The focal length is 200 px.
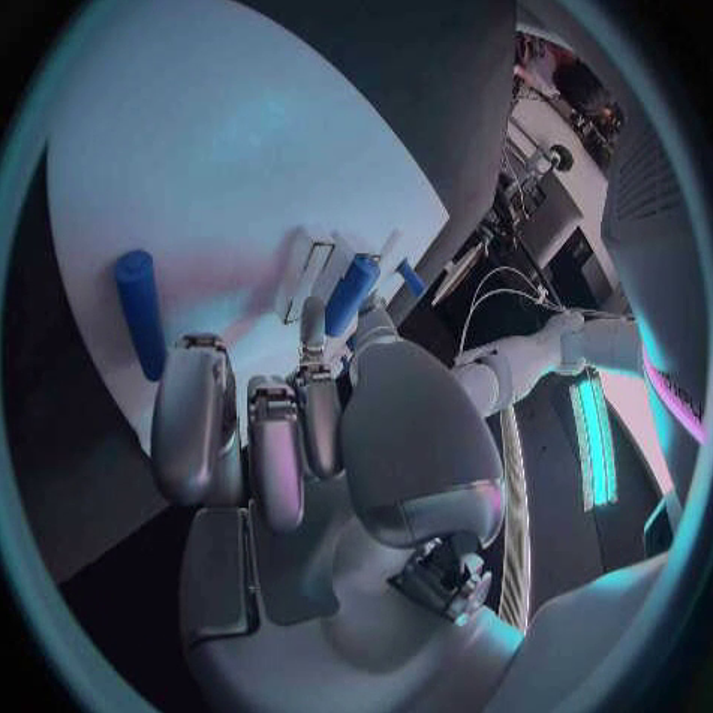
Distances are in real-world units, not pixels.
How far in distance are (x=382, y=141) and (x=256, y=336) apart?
137 millimetres

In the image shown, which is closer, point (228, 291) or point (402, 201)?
point (228, 291)

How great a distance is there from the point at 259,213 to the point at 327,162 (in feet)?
0.130

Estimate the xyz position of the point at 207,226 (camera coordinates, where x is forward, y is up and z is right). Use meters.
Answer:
(0.062, 0.042, -0.060)

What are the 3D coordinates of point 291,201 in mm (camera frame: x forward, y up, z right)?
(86, 62, -32)

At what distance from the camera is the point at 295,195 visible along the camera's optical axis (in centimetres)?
8.6

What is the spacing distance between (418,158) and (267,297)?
0.481 ft

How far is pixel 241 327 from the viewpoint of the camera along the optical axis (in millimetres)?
121

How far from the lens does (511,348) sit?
334 mm

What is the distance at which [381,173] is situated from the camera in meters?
0.115

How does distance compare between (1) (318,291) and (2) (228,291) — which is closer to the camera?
(2) (228,291)

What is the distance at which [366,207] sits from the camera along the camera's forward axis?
0.131 meters

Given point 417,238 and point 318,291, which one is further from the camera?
point 417,238

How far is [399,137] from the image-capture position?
3.98 inches

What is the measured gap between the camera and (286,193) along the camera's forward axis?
3.20 inches

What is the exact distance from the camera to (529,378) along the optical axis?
0.322 metres

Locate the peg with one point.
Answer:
(141,312)

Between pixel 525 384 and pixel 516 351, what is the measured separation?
0.057m
